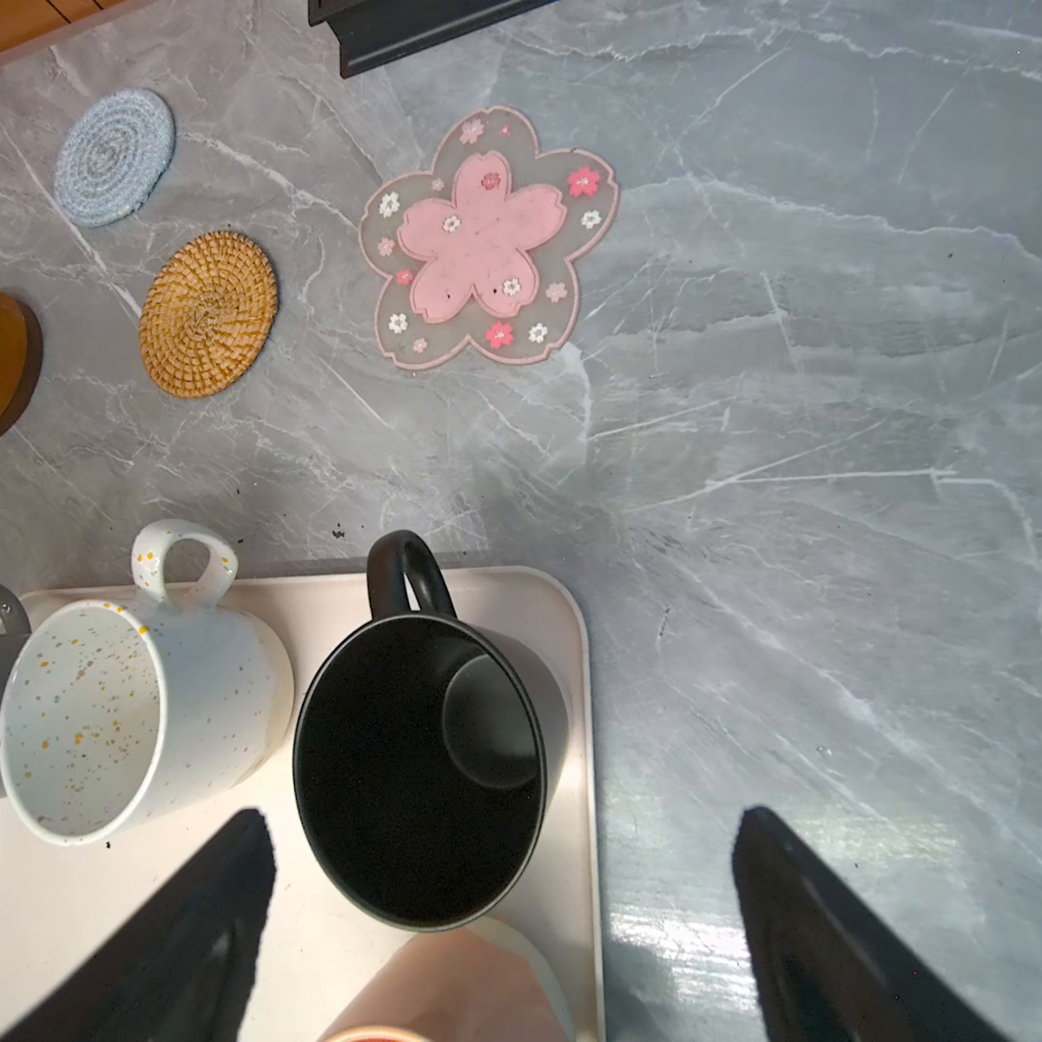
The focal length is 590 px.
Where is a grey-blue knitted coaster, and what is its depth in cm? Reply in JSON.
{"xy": [118, 146], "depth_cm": 43.2}
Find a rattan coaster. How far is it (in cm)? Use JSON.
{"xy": [211, 306], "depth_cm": 37.9}
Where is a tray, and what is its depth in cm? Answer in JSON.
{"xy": [43, 899], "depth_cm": 34.0}
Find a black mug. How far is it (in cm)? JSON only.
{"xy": [431, 728], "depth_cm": 27.3}
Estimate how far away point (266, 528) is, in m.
0.343
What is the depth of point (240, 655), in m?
0.271
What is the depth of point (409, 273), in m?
0.344
